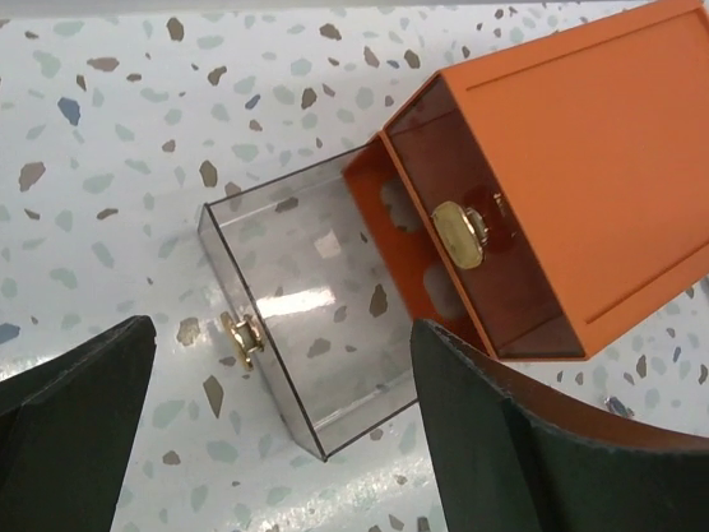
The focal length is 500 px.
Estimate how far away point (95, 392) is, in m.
0.10
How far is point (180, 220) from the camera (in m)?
0.35
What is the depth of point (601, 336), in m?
0.24
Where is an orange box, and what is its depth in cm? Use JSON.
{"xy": [551, 156], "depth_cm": 26.4}
